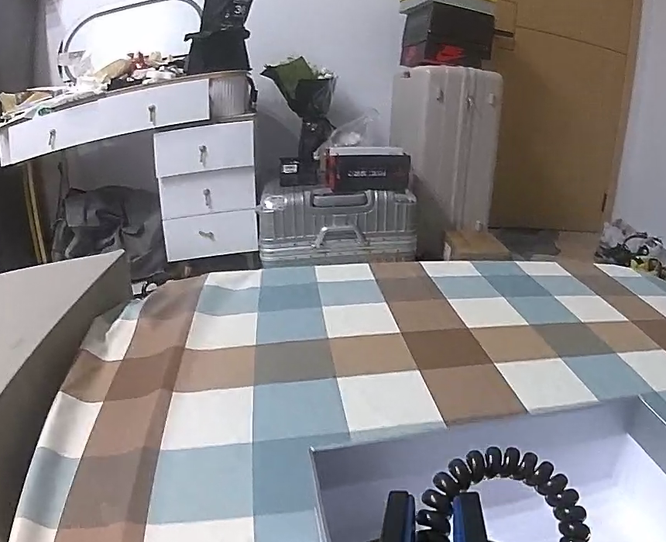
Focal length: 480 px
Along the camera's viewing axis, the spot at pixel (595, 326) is 428 millimetres out.
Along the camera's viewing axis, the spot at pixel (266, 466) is 269 millimetres out.
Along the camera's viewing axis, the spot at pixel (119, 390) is 351 millimetres out.
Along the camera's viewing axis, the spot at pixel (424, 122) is 1536 millimetres out.
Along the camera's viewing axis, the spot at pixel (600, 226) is 2256 millimetres out.
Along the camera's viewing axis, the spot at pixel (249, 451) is 281 millimetres out.
